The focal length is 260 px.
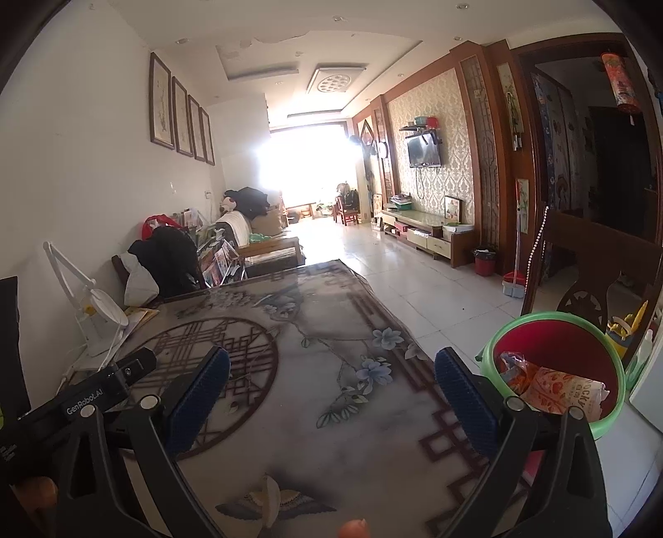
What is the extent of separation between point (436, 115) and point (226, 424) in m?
3.45

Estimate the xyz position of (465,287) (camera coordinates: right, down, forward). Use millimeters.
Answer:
(1213, 68, 2088)

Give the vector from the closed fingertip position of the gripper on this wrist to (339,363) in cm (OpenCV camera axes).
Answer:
(1.1, 10.1, 27.2)

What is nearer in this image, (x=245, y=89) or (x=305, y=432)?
(x=305, y=432)

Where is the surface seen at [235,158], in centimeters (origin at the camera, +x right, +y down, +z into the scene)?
(-140.1, -175.7, 321.0)

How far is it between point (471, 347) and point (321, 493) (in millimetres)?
1482

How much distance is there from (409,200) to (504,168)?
6.554 ft

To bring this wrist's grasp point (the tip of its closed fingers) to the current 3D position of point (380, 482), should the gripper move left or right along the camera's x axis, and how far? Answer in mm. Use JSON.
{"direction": "right", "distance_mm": 50}

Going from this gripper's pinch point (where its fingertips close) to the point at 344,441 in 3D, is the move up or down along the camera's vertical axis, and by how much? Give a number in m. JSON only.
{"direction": "down", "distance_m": 0.159}

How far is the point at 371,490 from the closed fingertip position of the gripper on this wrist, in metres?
0.20

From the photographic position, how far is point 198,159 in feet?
7.10

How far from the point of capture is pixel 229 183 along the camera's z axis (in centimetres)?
333.7

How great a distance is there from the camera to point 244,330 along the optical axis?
1.765ft

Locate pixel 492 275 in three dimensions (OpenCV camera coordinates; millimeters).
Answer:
(1595, -45, 2186)

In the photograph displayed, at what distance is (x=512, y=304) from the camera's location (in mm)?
1670

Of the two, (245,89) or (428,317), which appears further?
(245,89)

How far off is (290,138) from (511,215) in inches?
169.73

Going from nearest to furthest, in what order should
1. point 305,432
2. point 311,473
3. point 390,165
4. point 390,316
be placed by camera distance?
1. point 311,473
2. point 305,432
3. point 390,316
4. point 390,165

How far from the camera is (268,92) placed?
2766mm

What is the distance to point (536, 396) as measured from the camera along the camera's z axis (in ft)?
0.86

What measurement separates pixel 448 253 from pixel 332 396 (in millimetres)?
2583

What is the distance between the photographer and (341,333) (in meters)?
0.48

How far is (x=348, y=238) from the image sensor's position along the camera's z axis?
4.18m

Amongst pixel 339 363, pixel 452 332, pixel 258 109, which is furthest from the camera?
pixel 258 109

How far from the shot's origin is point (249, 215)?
3285 mm

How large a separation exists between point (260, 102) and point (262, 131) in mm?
453

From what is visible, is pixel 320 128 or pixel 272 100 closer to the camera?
pixel 272 100
